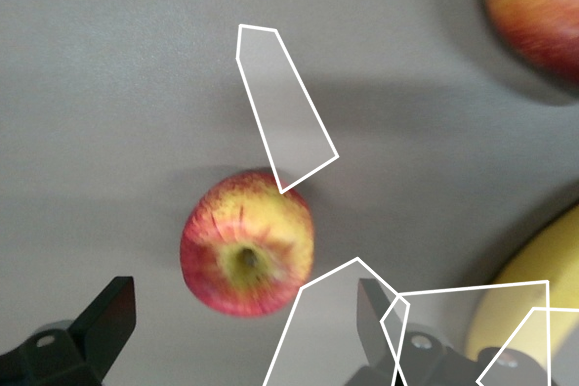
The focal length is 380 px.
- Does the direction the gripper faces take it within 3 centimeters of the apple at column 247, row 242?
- yes
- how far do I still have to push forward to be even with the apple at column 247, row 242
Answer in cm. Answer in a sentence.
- For the fingertips to be even with the apple at column 247, row 242, the arm must advance 2.2 centimeters.
